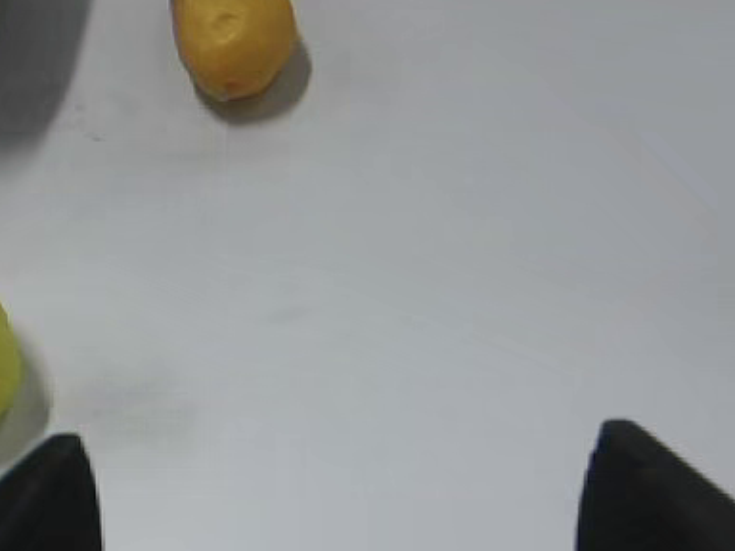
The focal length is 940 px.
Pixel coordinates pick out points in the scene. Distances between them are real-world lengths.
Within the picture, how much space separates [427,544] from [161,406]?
127 mm

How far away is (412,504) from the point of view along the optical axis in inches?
14.55

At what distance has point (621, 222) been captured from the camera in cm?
46.8

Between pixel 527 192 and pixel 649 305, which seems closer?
pixel 649 305

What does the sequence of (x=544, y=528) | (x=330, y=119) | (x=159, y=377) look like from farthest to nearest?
1. (x=330, y=119)
2. (x=159, y=377)
3. (x=544, y=528)

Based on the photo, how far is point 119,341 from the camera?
419 millimetres

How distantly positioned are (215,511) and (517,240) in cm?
19.6

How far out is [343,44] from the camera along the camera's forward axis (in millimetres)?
561

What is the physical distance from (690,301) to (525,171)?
0.109 m

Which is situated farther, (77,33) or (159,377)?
(77,33)

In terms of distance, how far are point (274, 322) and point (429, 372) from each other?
75 mm

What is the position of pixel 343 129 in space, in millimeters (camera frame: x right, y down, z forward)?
(-13, -79, 513)

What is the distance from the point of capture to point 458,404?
400 mm

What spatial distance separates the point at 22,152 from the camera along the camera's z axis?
0.495 metres

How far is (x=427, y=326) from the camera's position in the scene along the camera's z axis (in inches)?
16.81

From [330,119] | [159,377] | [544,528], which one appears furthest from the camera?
[330,119]

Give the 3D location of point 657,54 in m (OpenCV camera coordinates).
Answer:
(0.168, -0.128, 0.555)

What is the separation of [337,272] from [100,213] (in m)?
0.125

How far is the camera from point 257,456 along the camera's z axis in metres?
0.383

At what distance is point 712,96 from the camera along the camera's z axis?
1.746 ft

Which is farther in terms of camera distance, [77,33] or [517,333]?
[77,33]

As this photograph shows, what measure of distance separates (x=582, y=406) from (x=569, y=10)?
0.937 ft

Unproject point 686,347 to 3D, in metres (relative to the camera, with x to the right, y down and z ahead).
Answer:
(0.141, 0.032, 0.418)
